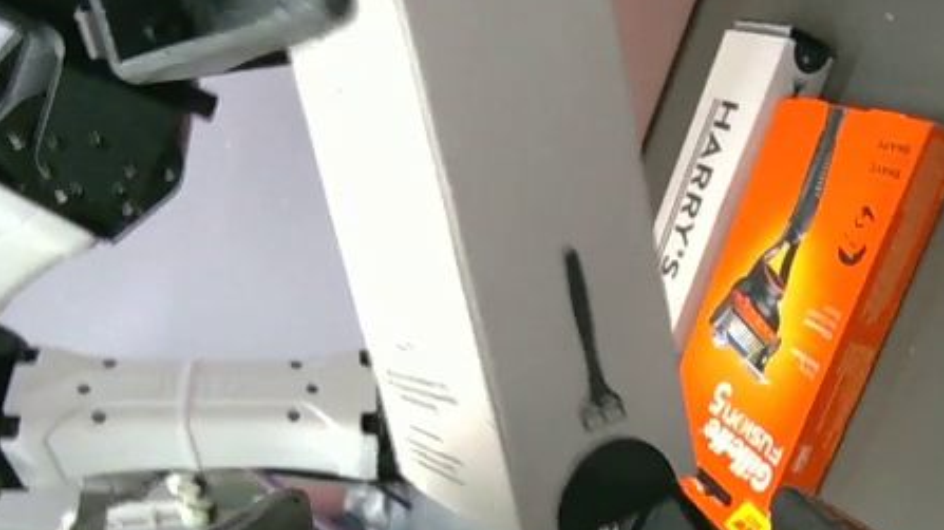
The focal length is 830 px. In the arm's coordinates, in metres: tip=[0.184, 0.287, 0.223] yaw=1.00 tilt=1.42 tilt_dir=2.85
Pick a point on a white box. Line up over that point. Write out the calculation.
White box: at (465, 108)
Going straight down, the gripper lands at: (540, 503)
Offset right in the image ≈ 0.044 m (measured in the arm's xy plane; from this camera angle, the point appears left of the landing spot)
Offset up in the image ≈ 0.040 m
Image right, in the arm's axes = (cos(yaw), sin(yaw)) = (cos(1.00), sin(1.00)) = (0.540, 0.841)
Image up, in the arm's axes = (-sin(yaw), cos(yaw)) = (-0.841, 0.540)
Move = offset right × image right + offset up × image up = 0.044 × (0.540, 0.841) + 0.040 × (-0.841, 0.540) = (-0.010, 0.059) m
Goal = tip + move = (0.184, 0.287) + (-0.010, 0.059) = (0.174, 0.346) m
Length of the move = √((-0.010)² + 0.059²) = 0.060 m
Lined up before moving (within 0.02 m)? 0.060 ≥ 0.02, so no
